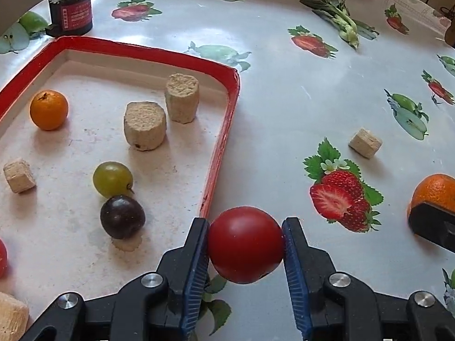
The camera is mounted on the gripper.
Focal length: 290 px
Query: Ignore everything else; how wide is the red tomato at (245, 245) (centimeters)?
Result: ~3 centimeters.
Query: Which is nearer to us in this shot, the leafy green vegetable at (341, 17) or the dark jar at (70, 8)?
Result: The dark jar.
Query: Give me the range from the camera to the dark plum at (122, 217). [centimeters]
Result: ~16 centimeters.
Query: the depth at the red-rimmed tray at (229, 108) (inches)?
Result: ~9 inches.
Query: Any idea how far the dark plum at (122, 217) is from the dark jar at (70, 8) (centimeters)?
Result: ~28 centimeters.
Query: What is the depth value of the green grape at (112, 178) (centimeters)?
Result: ~17 centimeters.
